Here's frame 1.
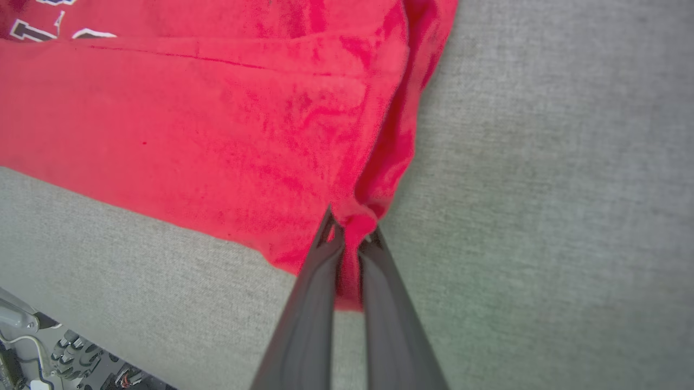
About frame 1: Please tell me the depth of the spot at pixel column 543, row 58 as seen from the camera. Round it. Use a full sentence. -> The range from the camera to the spot at pixel column 543, row 58 is 10 cm.
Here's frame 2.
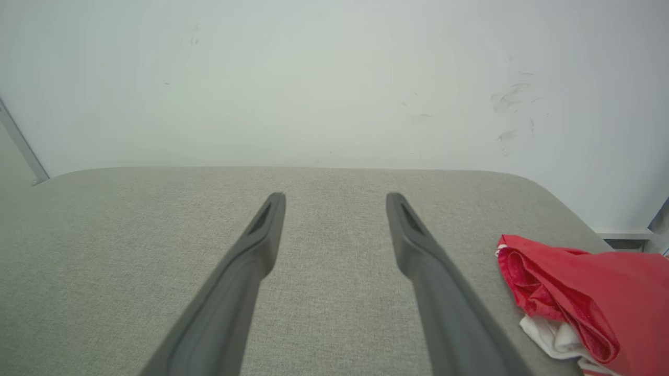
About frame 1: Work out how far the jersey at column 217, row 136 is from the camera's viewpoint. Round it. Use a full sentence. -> The estimated depth of the jersey at column 217, row 136 from the camera is 13 cm.
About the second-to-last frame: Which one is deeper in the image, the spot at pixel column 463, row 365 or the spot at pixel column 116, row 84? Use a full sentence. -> Comparing how far the spot at pixel column 116, row 84 and the spot at pixel column 463, row 365 are from the camera, the farther is the spot at pixel column 116, row 84.
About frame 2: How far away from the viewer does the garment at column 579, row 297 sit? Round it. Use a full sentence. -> The range from the camera to the garment at column 579, row 297 is 21 cm.
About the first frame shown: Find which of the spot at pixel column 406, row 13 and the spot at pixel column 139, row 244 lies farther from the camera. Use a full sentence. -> Of the spot at pixel column 406, row 13 and the spot at pixel column 139, row 244, the more remote from the camera is the spot at pixel column 139, row 244.
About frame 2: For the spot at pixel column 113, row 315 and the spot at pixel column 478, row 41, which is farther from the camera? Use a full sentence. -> Seen from the camera, of the spot at pixel column 113, row 315 and the spot at pixel column 478, row 41 the further one is the spot at pixel column 478, row 41.
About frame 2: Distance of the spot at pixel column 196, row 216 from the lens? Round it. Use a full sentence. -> In camera coordinates, the spot at pixel column 196, row 216 has a depth of 39 cm.
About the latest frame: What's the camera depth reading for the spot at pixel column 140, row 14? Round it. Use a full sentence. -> The distance from the camera to the spot at pixel column 140, row 14 comes out to 58 cm.
